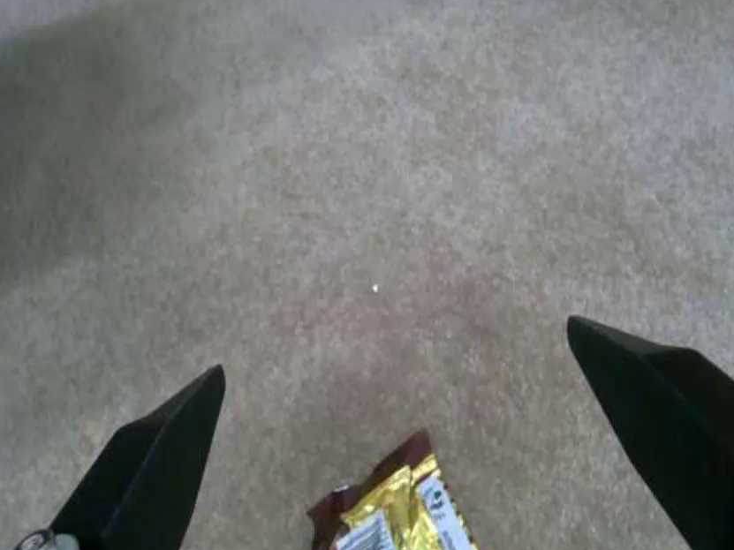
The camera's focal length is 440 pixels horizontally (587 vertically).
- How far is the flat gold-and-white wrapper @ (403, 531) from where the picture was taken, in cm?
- 19.6 cm
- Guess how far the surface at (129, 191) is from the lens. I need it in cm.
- 31.9 cm
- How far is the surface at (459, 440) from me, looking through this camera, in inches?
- 8.9 in
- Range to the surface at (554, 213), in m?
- 0.301 m
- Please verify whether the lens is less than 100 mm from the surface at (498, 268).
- no
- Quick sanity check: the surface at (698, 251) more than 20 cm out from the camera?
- yes
